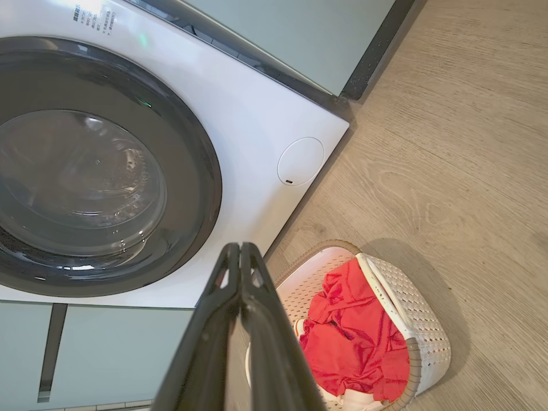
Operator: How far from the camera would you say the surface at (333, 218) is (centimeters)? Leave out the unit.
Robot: 64.3
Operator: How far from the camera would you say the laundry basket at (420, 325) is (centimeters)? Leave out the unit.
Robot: 37.3
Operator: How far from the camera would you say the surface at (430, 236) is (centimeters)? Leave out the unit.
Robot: 48.0
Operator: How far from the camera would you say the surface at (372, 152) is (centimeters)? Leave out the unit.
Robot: 60.2
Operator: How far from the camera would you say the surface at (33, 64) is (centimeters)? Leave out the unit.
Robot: 31.3
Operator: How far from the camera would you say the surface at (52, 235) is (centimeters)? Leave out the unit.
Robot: 49.0
